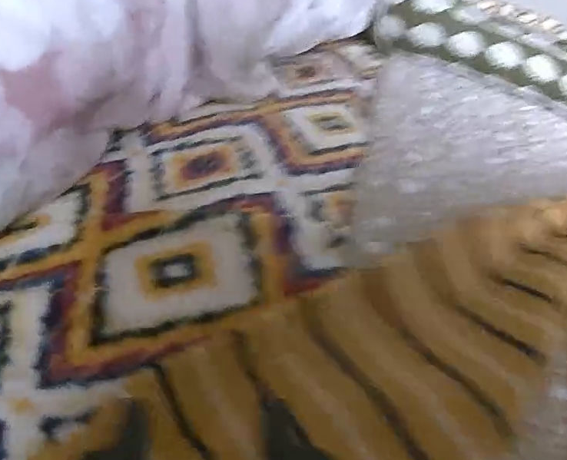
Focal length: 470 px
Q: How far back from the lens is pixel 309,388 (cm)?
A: 21.1 centimeters
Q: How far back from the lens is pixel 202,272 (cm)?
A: 27.4 centimeters
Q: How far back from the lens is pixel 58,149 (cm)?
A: 25.1 centimeters
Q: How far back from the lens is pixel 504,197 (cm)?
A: 37.4 centimeters
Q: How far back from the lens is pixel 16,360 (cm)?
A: 20.9 centimeters
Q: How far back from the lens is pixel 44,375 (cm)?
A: 20.6 centimeters
